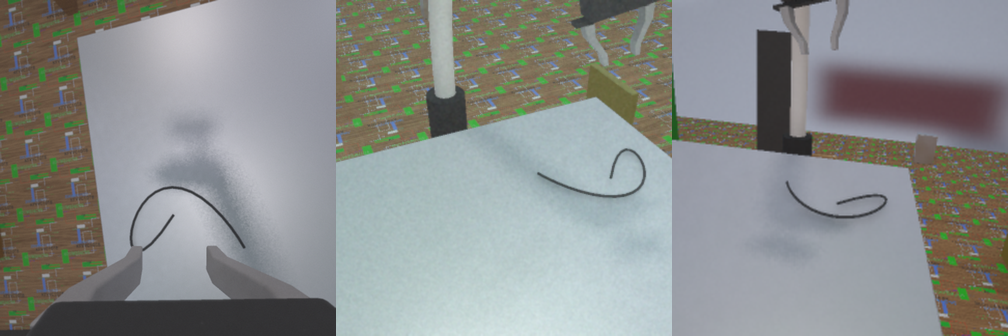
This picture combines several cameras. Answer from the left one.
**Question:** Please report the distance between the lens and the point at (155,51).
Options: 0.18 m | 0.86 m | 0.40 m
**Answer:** 0.40 m

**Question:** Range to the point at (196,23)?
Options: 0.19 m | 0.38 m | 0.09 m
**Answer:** 0.38 m

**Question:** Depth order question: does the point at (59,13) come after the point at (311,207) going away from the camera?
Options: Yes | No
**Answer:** Yes

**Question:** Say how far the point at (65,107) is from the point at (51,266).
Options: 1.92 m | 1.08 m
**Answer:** 1.08 m

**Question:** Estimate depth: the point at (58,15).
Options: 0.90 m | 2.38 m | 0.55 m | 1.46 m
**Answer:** 1.46 m

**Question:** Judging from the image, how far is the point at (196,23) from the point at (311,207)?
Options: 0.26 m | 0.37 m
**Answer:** 0.37 m

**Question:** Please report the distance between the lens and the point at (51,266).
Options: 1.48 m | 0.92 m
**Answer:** 1.48 m

